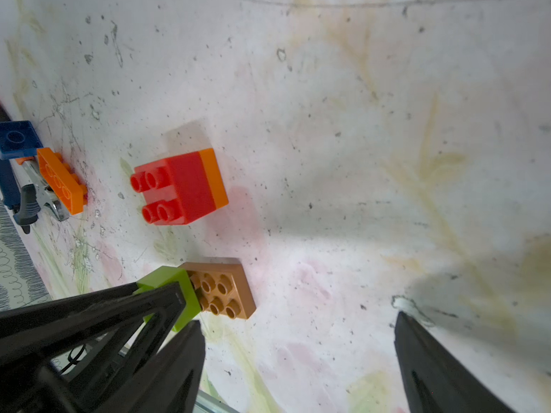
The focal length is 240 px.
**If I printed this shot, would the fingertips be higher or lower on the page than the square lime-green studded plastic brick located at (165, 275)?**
lower

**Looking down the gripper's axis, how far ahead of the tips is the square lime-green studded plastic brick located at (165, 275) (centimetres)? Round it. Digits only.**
6

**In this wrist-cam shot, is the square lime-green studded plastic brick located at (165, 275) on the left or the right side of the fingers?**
left

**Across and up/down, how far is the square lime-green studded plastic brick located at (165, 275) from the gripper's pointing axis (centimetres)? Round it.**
9 to the left; 3 down

